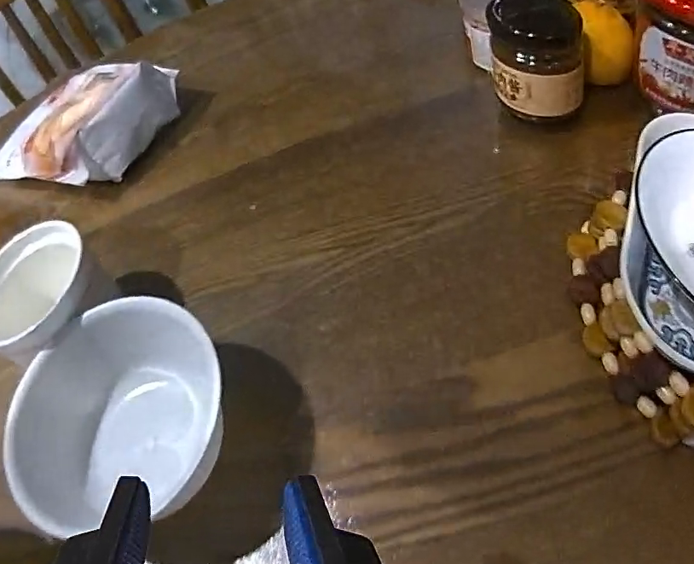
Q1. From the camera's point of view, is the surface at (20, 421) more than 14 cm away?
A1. Yes.

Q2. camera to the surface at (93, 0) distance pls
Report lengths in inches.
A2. Estimated at 44.8 in.

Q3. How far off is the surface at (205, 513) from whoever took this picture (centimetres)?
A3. It's 21.8 cm away.

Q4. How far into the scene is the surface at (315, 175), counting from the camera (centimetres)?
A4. Around 33.3 cm.

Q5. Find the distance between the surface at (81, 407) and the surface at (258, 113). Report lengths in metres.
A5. Somewhere around 0.255 m.

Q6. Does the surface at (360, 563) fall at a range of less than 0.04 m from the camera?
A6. No.

